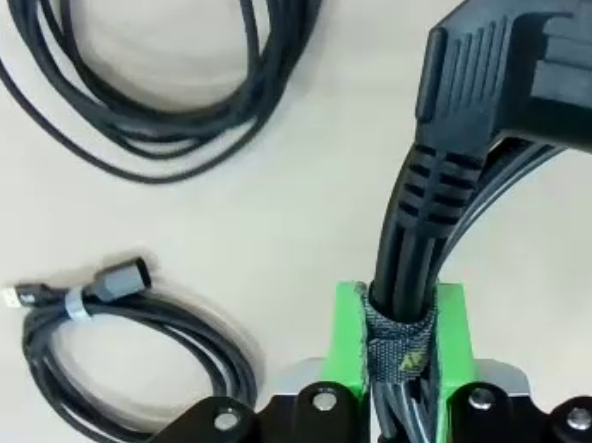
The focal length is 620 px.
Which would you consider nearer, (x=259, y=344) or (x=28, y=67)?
(x=28, y=67)

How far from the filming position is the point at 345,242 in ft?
1.021

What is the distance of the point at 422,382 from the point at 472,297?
0.194 meters

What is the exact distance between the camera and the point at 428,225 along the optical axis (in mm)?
121

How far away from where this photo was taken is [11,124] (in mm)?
294

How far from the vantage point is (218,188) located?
0.301 m

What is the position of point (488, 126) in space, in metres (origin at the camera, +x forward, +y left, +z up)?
(0.108, -0.035, 0.017)

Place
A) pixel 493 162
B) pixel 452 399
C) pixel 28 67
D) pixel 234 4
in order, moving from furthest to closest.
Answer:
pixel 28 67 > pixel 234 4 > pixel 493 162 > pixel 452 399

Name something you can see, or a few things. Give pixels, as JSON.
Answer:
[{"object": "plug cable", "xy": [532, 60]}]

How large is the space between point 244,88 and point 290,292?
0.126 m

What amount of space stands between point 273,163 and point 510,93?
191 mm

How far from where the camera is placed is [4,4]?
257 millimetres

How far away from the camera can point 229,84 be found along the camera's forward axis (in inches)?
10.55

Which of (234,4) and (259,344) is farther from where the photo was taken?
(259,344)

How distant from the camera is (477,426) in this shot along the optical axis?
9.4 cm

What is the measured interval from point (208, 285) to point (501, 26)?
26.2cm

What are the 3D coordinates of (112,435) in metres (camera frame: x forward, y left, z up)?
(0.408, 0.131, -0.150)

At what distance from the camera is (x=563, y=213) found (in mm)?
285
